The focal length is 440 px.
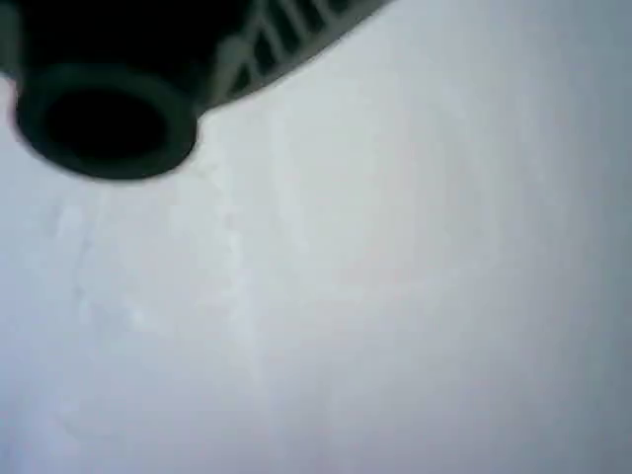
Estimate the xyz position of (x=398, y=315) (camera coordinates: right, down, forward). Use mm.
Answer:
(40, 43, 246)

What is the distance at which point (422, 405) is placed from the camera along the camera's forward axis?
257 millimetres

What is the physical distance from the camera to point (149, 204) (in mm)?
235

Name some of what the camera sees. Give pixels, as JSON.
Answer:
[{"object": "black sleeve", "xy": [103, 123]}]

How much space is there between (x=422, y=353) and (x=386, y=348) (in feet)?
0.066

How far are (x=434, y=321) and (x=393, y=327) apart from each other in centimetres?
2.3

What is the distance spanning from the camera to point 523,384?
0.254 meters

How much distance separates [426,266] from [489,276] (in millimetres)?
35

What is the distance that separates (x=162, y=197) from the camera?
0.234m

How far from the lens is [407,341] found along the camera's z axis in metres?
0.249

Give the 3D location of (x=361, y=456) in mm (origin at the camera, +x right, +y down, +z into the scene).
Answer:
(21, 129, 263)

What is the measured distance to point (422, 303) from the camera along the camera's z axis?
0.245 meters

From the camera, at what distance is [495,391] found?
10.03 inches

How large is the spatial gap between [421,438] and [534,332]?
0.294 ft

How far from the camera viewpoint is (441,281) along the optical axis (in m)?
0.242
